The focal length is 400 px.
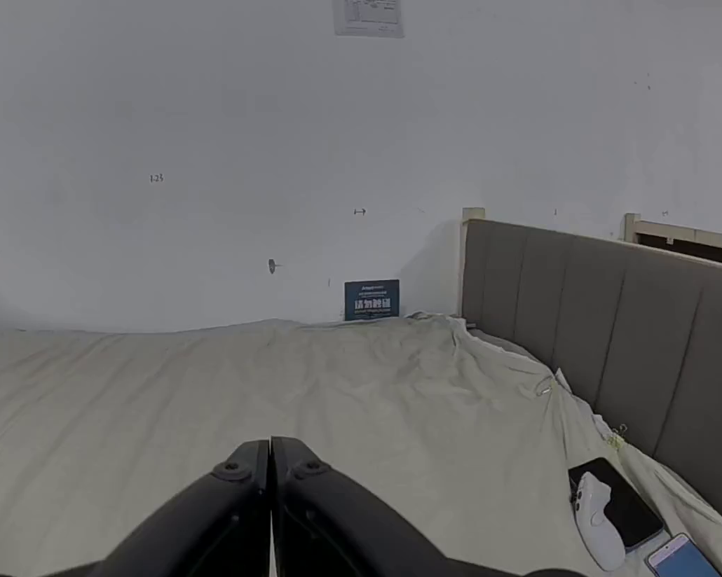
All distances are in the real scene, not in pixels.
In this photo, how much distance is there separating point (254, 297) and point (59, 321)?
2.200 ft

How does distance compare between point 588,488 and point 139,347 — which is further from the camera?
point 139,347

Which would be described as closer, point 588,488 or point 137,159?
point 588,488

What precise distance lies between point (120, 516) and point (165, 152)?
98.3 cm

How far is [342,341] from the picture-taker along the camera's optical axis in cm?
103.1

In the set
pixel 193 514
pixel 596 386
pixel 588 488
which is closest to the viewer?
pixel 193 514

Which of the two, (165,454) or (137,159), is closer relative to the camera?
(165,454)

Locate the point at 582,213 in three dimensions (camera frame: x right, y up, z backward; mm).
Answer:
(857, 267, -1377)

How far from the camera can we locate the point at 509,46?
1.17 meters

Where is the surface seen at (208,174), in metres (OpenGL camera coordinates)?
(-0.436, 0.334, -1.065)

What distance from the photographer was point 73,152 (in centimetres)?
94.3

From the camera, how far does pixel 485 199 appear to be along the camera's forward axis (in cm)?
127.3

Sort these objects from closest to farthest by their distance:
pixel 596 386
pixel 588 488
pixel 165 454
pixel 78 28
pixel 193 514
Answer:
pixel 193 514, pixel 588 488, pixel 165 454, pixel 596 386, pixel 78 28

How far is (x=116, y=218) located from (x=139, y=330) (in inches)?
14.30

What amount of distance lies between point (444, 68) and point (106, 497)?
54.23 inches

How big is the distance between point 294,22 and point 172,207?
2.245 ft

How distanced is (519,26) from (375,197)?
843 millimetres

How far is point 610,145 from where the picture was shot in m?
1.34

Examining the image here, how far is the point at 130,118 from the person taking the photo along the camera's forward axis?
3.177ft

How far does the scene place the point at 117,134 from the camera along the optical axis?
0.97 m

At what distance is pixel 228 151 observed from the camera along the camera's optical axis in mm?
1063

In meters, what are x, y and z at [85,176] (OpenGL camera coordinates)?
(-0.822, 0.341, -0.972)

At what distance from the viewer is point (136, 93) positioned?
37.57 inches
